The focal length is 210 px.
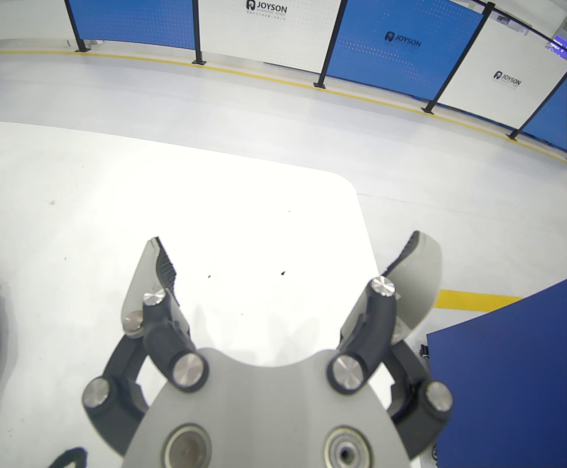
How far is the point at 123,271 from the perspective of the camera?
0.815ft

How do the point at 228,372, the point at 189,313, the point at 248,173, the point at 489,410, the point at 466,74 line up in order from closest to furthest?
the point at 228,372
the point at 189,313
the point at 248,173
the point at 489,410
the point at 466,74

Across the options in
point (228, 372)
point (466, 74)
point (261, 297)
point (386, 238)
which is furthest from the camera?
point (466, 74)

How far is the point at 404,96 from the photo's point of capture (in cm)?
248.4

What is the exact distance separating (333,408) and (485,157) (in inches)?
123.63

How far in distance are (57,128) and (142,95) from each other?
5.663 feet

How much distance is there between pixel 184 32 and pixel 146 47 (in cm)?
50.9

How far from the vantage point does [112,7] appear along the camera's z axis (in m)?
1.90

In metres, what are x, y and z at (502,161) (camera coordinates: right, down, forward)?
(2.549, -0.722, 2.156)

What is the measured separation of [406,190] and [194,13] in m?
2.58

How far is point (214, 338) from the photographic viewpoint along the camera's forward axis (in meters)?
0.22

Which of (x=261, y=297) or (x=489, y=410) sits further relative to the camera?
(x=489, y=410)

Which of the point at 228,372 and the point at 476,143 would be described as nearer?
the point at 228,372

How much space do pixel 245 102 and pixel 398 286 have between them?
214.3 cm

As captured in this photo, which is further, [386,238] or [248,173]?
[386,238]

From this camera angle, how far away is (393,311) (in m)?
0.08

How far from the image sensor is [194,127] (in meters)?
1.52

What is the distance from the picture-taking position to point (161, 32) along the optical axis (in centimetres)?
208.9

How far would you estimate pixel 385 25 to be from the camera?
6.261 feet

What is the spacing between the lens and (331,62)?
2203 mm

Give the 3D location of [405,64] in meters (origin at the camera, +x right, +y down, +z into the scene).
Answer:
(1.420, -1.749, 2.158)

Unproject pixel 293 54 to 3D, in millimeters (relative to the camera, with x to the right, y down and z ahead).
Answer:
(196, -1828, 2181)

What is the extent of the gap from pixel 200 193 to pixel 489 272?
1686 millimetres
